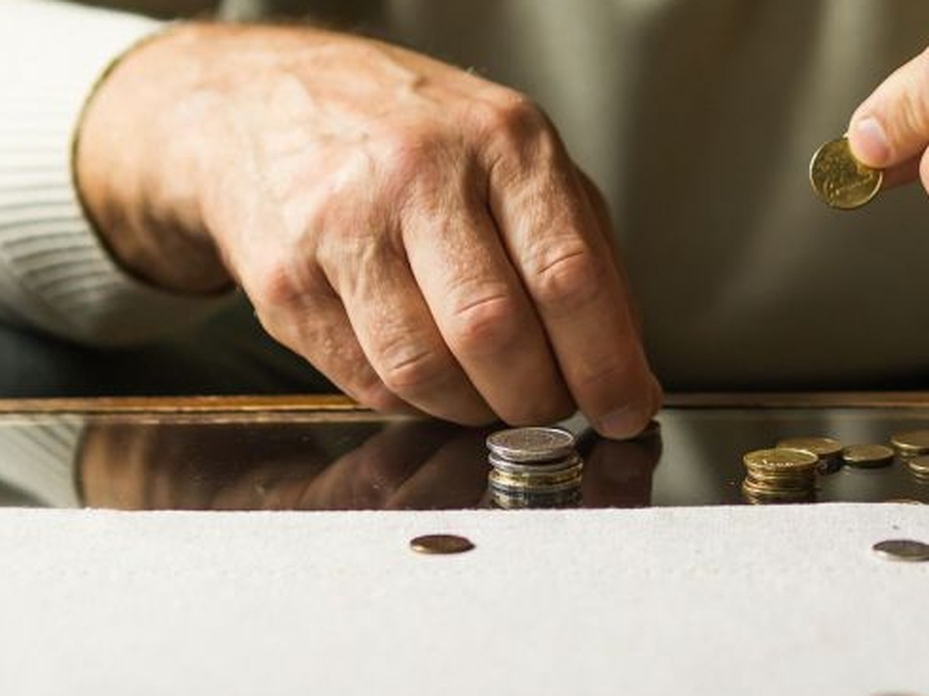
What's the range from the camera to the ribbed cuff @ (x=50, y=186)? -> approx. 31.1 inches
